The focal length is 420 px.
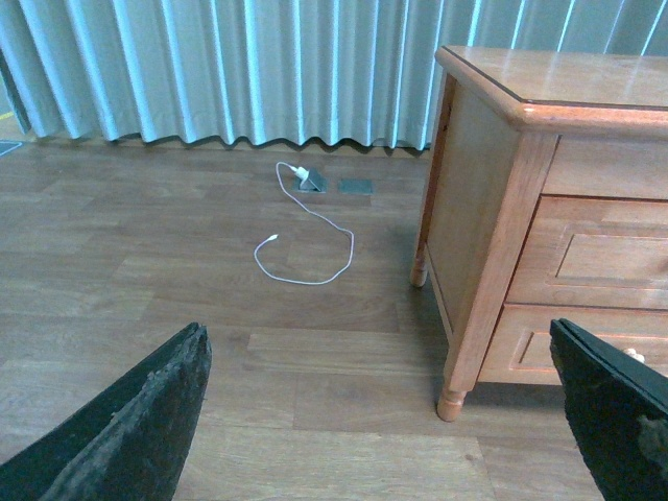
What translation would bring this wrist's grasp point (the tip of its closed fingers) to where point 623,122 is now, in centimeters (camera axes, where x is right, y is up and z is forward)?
(25.5, 14.4, 27.4)

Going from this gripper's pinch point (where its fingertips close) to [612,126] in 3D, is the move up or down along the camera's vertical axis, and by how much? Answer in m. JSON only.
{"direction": "up", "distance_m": 0.141}

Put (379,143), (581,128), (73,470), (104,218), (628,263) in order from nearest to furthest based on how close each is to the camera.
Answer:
(73,470) < (581,128) < (628,263) < (104,218) < (379,143)

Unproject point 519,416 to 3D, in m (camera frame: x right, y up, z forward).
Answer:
(0.311, -0.268, 0.693)

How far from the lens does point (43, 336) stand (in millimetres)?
841

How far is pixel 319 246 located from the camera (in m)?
1.148

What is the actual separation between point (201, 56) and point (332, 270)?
1106mm

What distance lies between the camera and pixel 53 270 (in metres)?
1.031

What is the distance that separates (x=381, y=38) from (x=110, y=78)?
1.096 metres

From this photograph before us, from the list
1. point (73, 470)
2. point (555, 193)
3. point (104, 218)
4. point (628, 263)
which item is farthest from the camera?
point (104, 218)

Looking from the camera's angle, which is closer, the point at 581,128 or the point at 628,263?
the point at 581,128

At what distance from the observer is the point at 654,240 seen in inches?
18.26

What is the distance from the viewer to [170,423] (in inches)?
3.28

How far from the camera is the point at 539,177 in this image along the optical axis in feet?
1.381

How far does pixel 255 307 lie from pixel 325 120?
43.43 inches

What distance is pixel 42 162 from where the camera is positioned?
166.9 cm

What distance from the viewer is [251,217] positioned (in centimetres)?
128.3

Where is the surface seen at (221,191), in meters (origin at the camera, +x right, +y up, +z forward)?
(-0.389, 0.227, 1.447)

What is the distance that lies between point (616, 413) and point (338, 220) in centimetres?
120.9

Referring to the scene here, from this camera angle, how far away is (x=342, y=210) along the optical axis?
1.342 meters

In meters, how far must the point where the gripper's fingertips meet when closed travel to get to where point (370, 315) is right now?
0.819

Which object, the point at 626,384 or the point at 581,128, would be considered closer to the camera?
the point at 626,384

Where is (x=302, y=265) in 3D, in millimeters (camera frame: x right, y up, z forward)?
(-81, -22, 1067)

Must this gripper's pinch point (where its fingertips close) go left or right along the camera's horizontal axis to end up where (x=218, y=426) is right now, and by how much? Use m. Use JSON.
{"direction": "left", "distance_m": 0.196}

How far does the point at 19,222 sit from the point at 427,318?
1214 millimetres

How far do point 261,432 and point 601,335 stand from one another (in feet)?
1.691

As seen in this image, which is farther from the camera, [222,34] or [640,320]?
[222,34]
